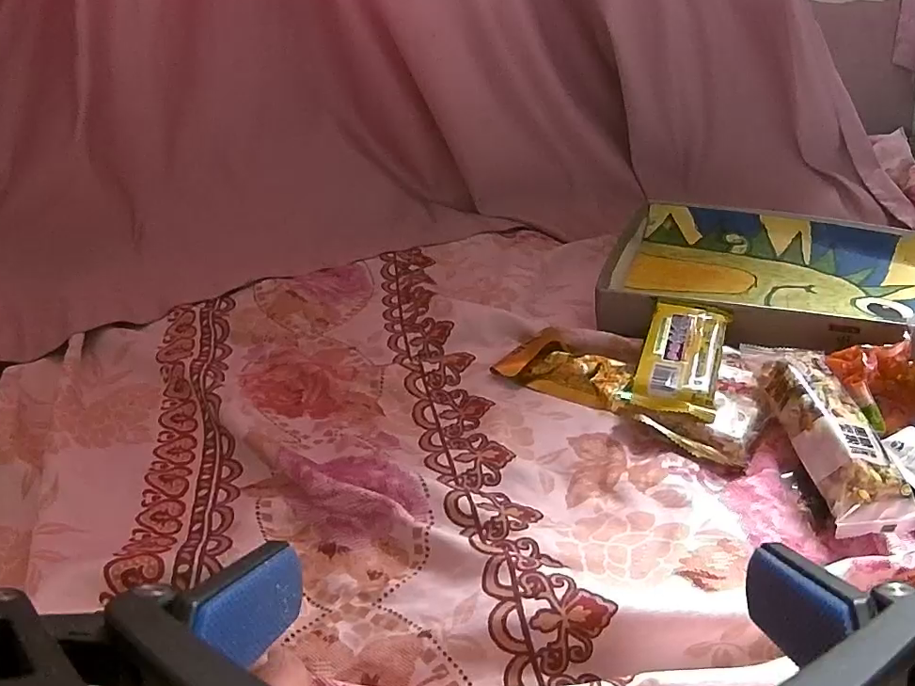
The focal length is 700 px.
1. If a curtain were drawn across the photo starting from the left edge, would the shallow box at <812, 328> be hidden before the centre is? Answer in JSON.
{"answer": "no"}
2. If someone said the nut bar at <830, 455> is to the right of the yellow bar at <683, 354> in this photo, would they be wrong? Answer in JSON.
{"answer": "no"}
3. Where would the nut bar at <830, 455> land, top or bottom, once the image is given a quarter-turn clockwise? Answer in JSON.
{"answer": "bottom"}
